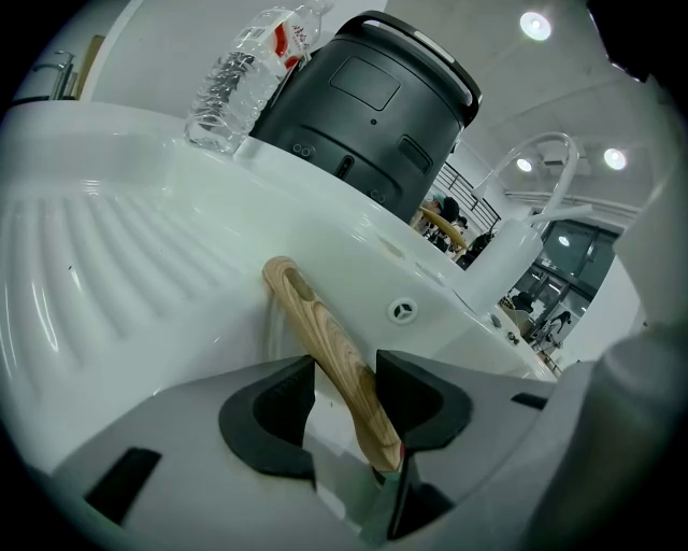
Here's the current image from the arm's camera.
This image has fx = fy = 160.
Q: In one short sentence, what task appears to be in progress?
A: A gripper appears to be holding a wooden-handled tool in a white sink.
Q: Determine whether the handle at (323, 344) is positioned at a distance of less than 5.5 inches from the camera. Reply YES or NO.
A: YES
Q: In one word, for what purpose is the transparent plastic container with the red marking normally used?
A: Drinking
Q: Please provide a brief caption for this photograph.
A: Robotic gripper working at a white sink
